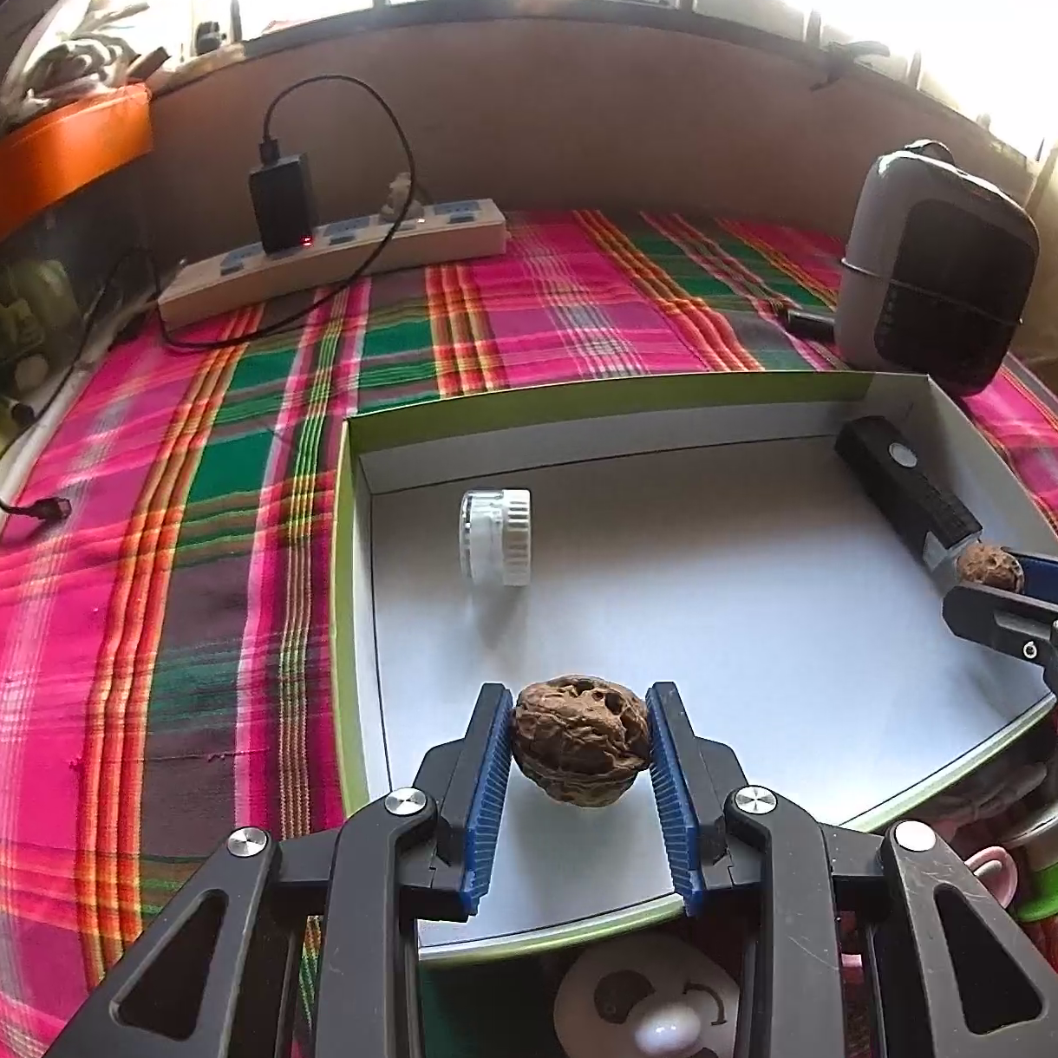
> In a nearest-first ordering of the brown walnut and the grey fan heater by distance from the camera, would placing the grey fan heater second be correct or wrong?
Correct.
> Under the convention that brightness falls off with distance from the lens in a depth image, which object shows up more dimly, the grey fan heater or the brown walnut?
The grey fan heater.
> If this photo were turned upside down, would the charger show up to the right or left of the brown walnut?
Right.
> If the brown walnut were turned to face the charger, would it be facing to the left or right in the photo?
Left.
